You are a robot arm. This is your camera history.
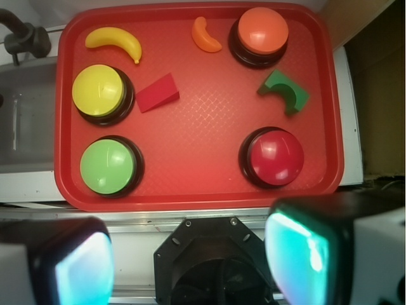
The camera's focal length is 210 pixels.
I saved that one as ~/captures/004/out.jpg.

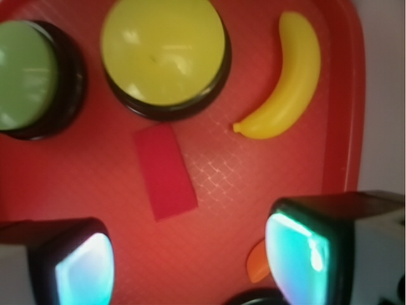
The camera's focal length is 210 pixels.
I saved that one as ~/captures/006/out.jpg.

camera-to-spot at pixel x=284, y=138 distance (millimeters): 163
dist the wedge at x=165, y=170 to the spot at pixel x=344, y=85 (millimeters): 150
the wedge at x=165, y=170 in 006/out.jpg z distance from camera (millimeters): 149
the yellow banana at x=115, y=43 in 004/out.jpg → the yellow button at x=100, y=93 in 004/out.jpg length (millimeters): 90
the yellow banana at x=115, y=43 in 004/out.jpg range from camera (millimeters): 301
